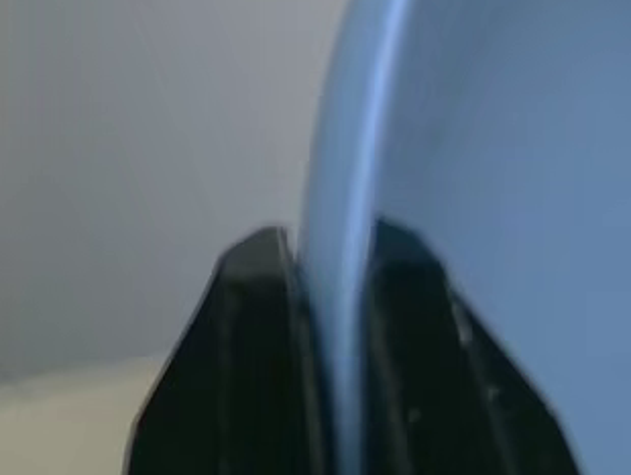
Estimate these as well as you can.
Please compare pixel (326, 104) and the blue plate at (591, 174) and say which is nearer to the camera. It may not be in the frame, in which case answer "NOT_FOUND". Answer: pixel (326, 104)
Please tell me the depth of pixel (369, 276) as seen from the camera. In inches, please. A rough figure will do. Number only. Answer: 3
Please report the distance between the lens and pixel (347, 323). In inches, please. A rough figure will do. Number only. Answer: 3
